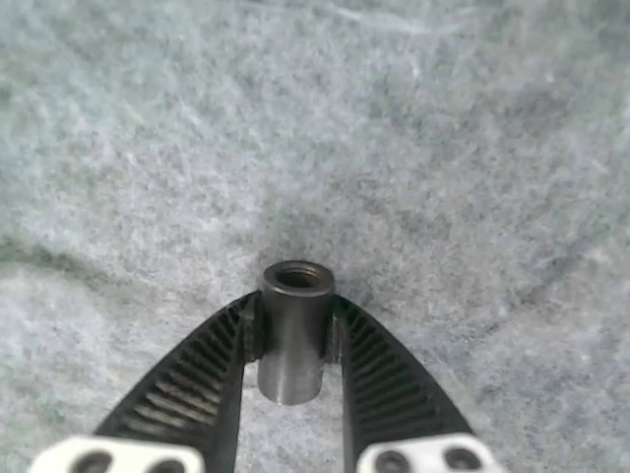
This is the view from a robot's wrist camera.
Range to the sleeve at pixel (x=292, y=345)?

10.9 cm.

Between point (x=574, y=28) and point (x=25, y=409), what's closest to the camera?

Point (x=574, y=28).

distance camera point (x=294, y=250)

11.4 cm.

